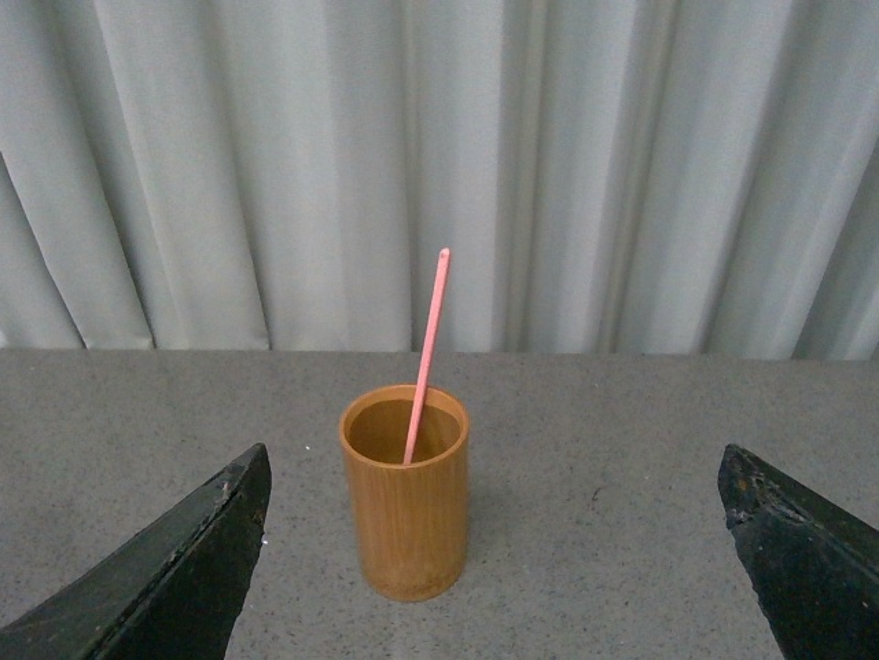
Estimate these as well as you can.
(1) Which way should you move, and how far in each direction, so you point directly at the cup @ (409, 508)?
Solution: left: 26 mm, down: 185 mm
(2) How far forward until the jaws are level with the cup @ (409, 508)?
Solution: roughly 158 mm
